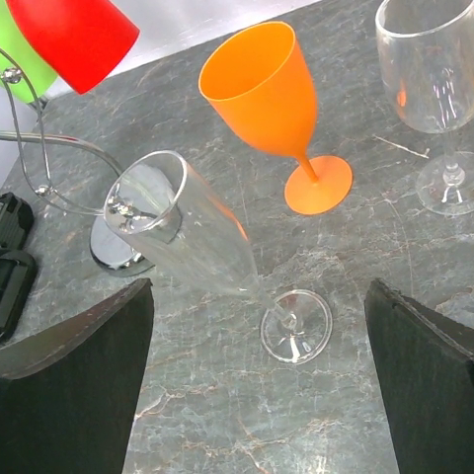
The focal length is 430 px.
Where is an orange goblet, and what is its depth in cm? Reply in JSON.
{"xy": [258, 61], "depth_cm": 36.2}
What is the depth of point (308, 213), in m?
0.43
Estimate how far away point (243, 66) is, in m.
0.36
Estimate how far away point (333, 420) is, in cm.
32.6
